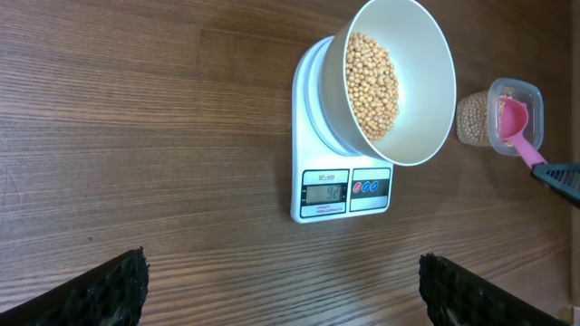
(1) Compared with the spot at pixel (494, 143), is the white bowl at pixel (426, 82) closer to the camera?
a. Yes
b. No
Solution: a
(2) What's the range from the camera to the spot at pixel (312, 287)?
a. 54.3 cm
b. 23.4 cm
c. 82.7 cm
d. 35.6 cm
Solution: d
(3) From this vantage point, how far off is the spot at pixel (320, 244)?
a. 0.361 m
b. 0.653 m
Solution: a
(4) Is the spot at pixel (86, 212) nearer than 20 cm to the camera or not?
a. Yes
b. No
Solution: b
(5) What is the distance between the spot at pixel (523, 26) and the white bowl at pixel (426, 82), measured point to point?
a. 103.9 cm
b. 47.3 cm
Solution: b
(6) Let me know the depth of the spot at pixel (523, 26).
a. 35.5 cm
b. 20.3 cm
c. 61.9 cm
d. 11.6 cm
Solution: c
